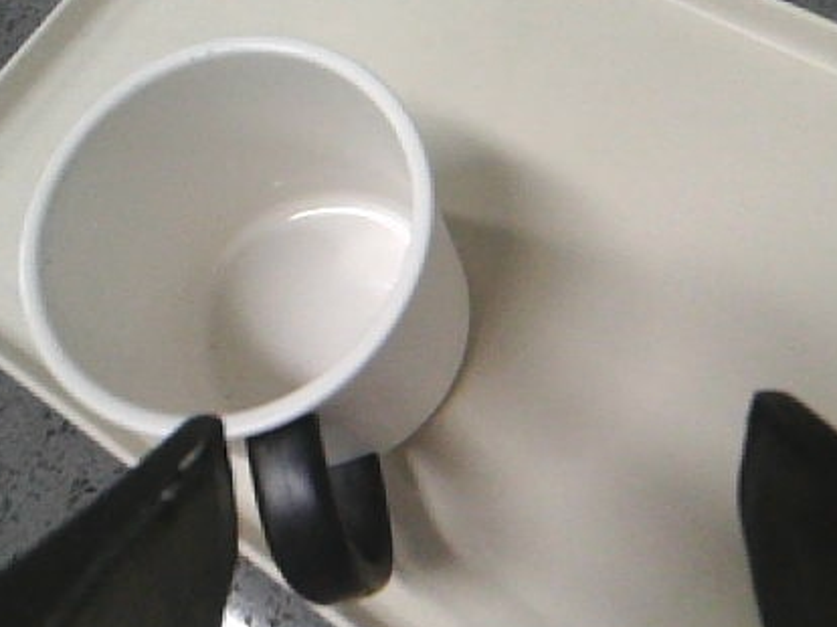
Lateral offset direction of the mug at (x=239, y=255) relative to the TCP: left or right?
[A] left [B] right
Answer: A
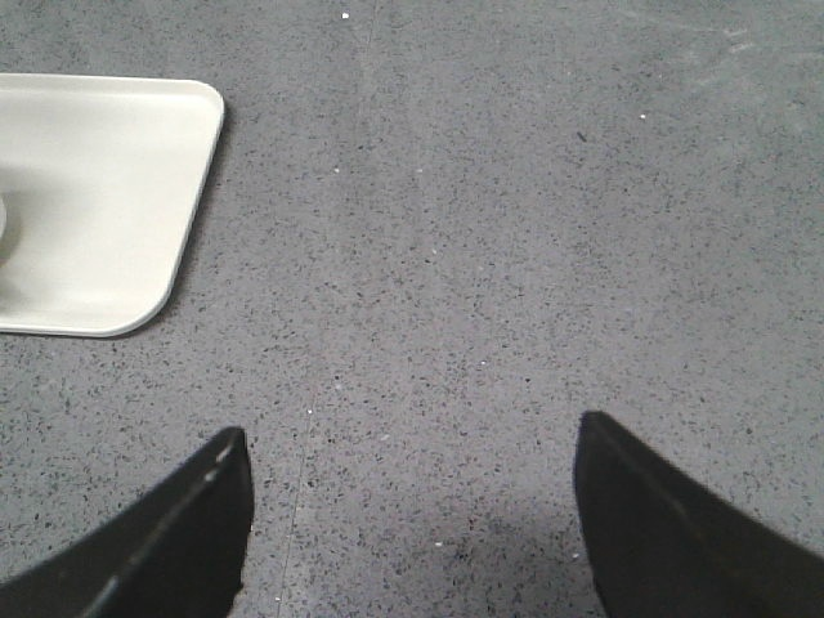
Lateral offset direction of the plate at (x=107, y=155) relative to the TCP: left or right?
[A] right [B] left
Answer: B
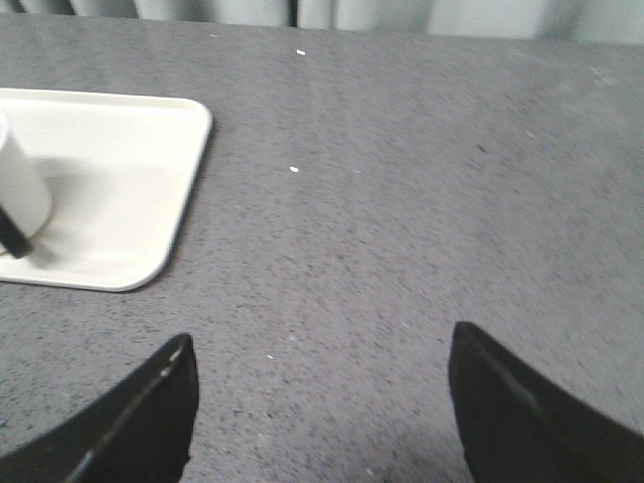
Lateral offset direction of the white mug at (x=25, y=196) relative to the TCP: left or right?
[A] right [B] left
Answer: B
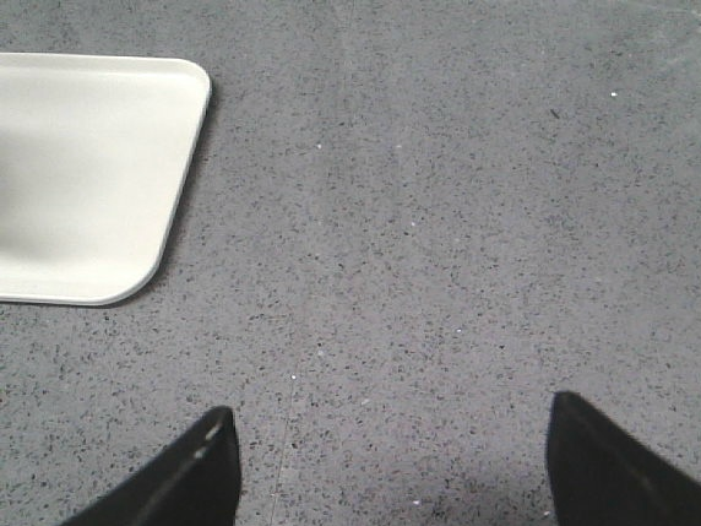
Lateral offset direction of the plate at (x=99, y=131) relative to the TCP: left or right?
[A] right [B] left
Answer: B
